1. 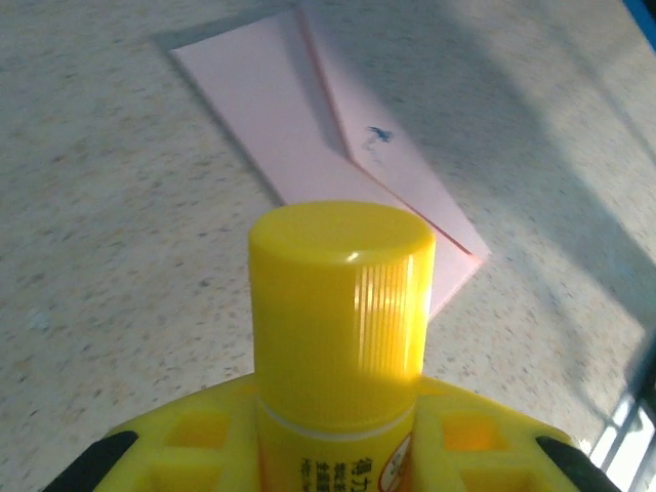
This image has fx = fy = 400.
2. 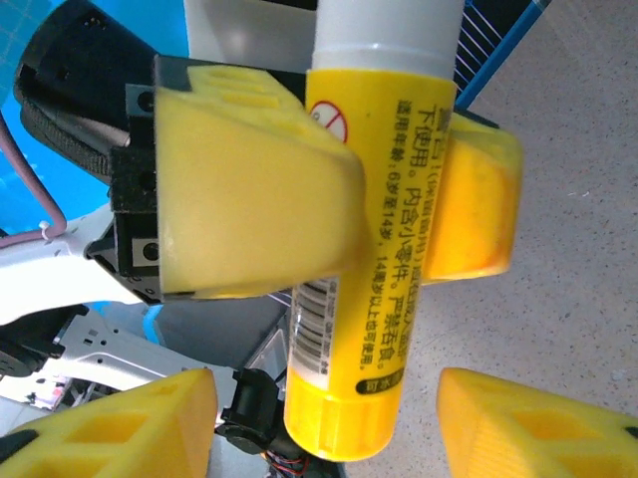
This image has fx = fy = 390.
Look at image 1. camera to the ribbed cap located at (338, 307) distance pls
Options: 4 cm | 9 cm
4 cm
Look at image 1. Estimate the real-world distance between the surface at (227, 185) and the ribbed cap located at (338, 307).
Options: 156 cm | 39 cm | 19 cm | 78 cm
19 cm
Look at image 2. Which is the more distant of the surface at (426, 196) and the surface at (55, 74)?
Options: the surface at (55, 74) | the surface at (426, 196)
the surface at (55, 74)
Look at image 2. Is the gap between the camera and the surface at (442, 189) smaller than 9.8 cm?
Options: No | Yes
Yes
